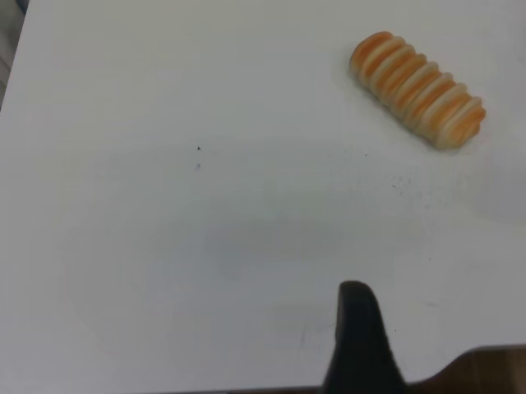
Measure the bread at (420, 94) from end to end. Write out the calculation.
True span ≈ 13.4 cm
Edge pixels: (357, 46), (474, 135)
Span in the image = √((474 - 357)² + (135 - 46)²) = 147 px
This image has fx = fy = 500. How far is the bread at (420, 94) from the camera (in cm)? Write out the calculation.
Depth = focal length · true span / span in the image = 500 · 13.4 / 147 = 45.6 cm
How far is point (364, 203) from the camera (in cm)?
43.6
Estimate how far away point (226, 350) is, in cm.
37.2
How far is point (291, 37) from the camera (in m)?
0.55
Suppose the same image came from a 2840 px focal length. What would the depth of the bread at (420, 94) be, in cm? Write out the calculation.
Depth = focal length · true span / span in the image = 2840 · 13.4 / 147 = 258.9 cm
